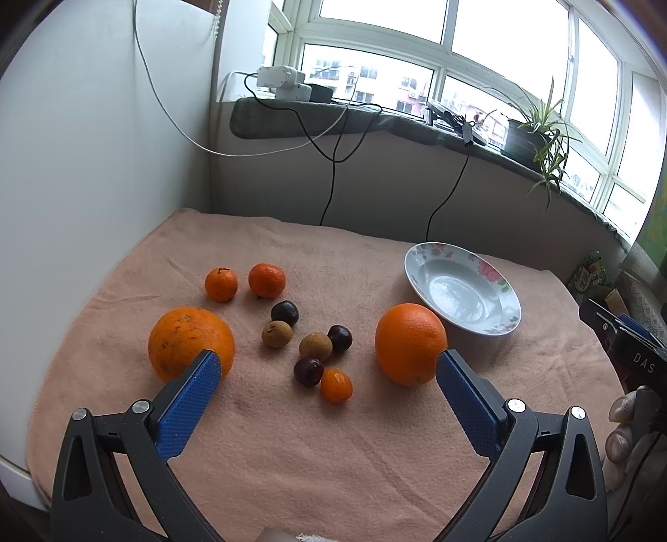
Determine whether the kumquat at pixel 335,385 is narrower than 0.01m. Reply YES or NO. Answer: NO.
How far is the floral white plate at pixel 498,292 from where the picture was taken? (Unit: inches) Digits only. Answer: 12.2
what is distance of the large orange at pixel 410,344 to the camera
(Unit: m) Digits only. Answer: 0.186
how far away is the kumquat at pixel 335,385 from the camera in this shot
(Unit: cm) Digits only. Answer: 18.5
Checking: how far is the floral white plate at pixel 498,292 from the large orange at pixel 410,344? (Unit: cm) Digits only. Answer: 22.2
